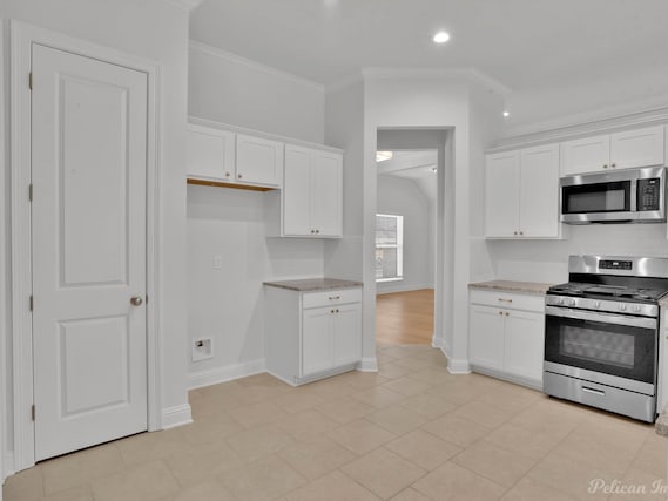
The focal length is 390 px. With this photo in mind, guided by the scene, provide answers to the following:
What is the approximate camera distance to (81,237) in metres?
2.45

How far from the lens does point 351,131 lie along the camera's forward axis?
4122mm

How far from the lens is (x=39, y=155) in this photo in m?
2.30

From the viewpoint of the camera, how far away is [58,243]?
237cm

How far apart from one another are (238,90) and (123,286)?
2160mm

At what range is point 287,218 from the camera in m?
3.74

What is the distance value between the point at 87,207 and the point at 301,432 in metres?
2.00

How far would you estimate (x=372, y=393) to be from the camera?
11.2ft

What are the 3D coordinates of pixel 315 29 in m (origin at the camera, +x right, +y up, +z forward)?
(-0.15, 1.80, 3.22)

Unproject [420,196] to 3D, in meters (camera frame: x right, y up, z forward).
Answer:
(2.34, 1.45, 10.56)

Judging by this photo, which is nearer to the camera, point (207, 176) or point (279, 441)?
point (279, 441)

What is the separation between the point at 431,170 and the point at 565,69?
5.18 metres

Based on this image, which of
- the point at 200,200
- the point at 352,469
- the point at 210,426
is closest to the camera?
the point at 352,469

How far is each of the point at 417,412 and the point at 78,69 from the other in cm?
325

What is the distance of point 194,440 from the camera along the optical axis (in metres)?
2.59

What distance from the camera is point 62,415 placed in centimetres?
240

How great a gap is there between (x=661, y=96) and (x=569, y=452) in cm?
404

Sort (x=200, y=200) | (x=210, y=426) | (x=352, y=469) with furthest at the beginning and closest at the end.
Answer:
(x=200, y=200)
(x=210, y=426)
(x=352, y=469)

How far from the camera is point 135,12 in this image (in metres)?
2.59

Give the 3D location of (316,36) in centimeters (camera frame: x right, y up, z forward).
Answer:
(-15, 181, 334)

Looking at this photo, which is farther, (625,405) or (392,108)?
(392,108)

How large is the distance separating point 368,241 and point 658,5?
2.84 meters

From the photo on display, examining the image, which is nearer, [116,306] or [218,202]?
[116,306]
